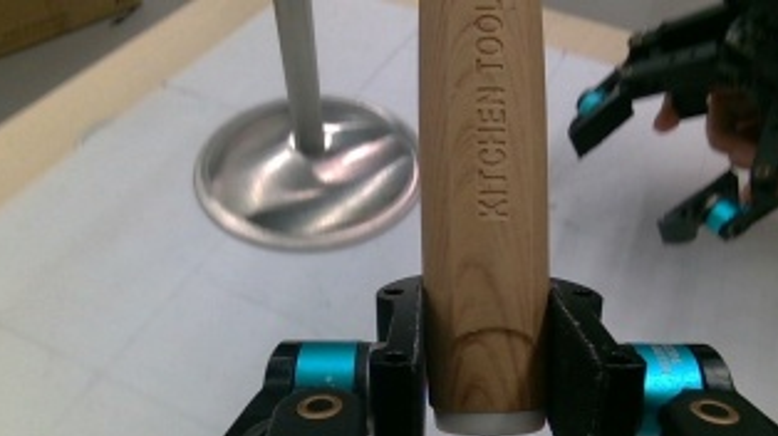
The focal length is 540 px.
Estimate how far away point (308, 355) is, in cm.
8.4
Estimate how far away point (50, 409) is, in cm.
24.5
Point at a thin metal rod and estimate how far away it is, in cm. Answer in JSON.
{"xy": [293, 30], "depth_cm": 27.7}
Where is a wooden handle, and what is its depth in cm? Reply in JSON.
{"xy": [484, 130], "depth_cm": 9.1}
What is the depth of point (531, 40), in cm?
9.3
